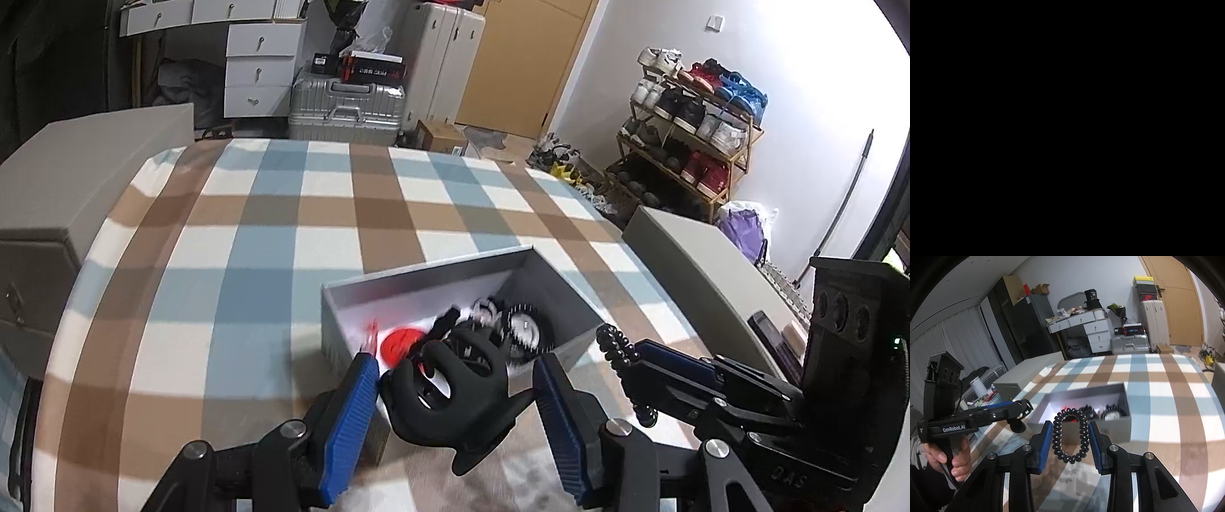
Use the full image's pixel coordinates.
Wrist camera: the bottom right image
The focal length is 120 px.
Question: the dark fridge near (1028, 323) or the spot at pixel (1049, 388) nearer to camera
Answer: The spot at pixel (1049, 388)

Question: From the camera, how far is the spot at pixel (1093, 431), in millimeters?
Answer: Approximately 98 millimeters

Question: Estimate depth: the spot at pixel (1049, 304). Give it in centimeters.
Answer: Approximately 200.8 centimeters

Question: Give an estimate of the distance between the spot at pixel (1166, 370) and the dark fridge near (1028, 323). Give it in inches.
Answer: Approximately 87.4 inches

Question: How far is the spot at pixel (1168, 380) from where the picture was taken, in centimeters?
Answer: Approximately 25.6 centimeters

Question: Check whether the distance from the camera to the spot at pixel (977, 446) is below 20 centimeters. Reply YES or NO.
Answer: NO

